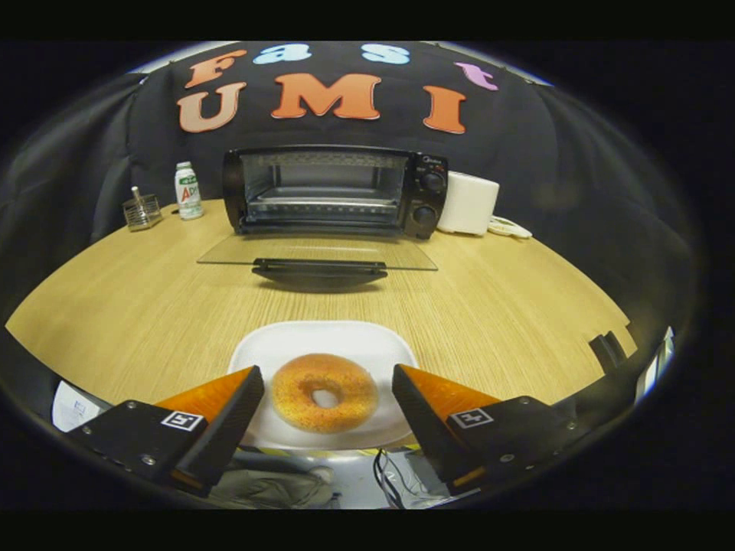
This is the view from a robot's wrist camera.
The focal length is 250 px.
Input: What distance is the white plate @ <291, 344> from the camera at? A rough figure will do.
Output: 21 centimetres
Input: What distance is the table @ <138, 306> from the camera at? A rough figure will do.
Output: 22 centimetres
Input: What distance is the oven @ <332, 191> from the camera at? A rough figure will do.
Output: 50 centimetres
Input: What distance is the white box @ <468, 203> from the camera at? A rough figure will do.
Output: 44 centimetres
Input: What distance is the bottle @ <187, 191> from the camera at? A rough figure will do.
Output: 46 centimetres
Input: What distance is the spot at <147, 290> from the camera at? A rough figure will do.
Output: 25 centimetres
